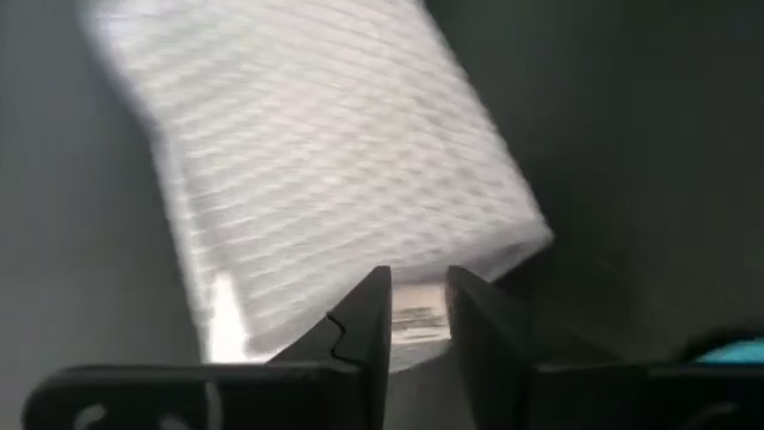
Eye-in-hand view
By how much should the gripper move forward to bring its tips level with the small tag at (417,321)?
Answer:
2.5 centimeters ahead.
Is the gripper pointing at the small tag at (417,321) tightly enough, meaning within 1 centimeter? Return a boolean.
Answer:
false
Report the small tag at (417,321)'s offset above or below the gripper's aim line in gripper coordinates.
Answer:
The gripper should go 3.0 centimeters down.
